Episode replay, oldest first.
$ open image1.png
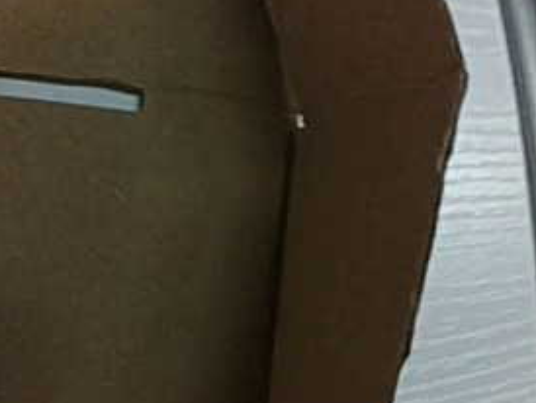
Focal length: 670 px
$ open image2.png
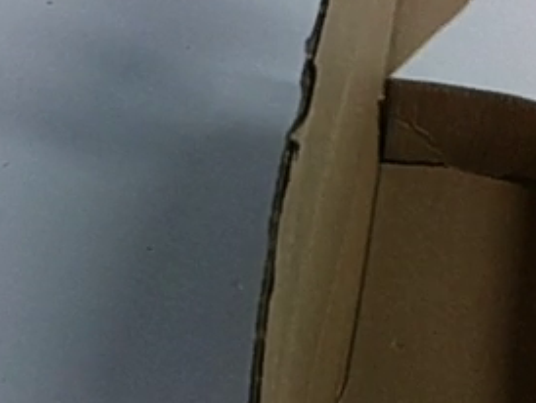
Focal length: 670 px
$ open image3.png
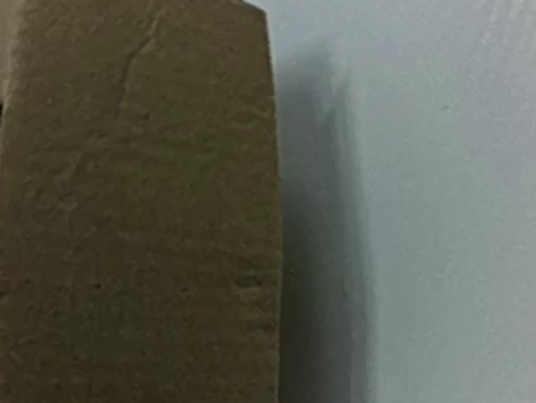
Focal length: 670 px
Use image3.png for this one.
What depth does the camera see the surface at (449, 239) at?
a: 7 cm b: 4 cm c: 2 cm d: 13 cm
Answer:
d
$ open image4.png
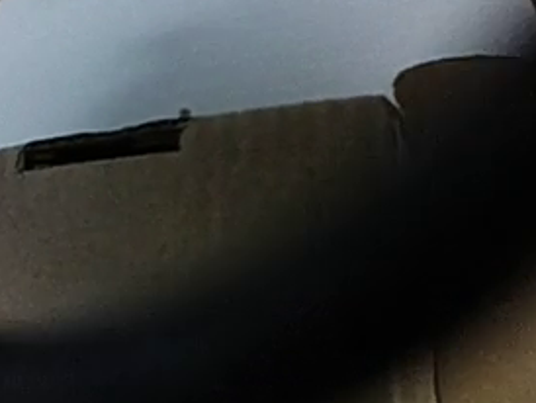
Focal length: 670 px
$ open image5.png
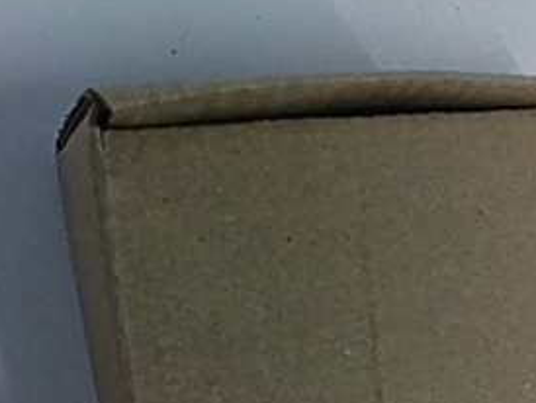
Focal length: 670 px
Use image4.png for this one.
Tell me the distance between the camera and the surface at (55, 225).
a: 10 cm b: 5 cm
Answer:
a
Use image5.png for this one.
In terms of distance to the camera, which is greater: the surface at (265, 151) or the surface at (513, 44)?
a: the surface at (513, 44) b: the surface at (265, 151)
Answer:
a
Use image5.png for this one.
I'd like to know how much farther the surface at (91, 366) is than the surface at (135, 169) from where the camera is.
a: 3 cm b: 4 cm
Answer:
b
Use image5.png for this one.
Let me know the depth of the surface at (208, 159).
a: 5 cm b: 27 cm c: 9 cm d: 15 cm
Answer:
c
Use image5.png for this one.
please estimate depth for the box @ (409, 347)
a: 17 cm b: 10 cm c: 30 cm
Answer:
b
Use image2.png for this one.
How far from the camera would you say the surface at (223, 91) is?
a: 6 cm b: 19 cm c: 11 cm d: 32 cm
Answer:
d
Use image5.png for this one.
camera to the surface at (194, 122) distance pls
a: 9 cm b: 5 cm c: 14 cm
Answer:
a
